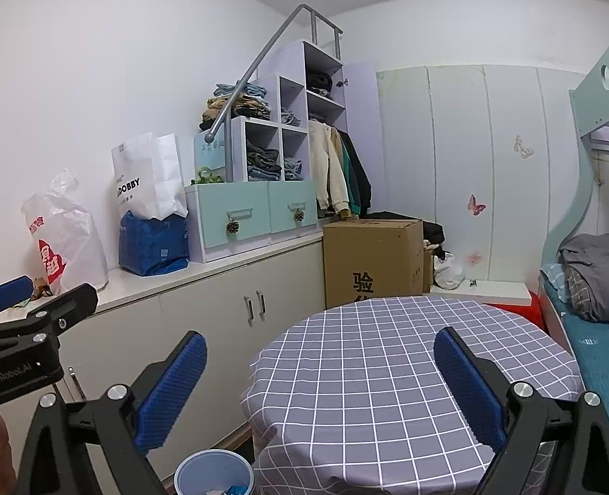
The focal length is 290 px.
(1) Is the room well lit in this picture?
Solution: Yes, the room is evenly and brightly lit, with most things clearly visible.
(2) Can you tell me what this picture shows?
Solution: It shows a room with a round table under a checked cloth, white cabinets with bags on top, shelves of folded clothes and a cardboard box, with black and blue robot grippers in the foreground.
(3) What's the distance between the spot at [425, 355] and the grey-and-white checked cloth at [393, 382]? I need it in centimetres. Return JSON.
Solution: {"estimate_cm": 9.6}
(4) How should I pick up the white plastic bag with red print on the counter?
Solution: Grip the gathered top and lift gently.
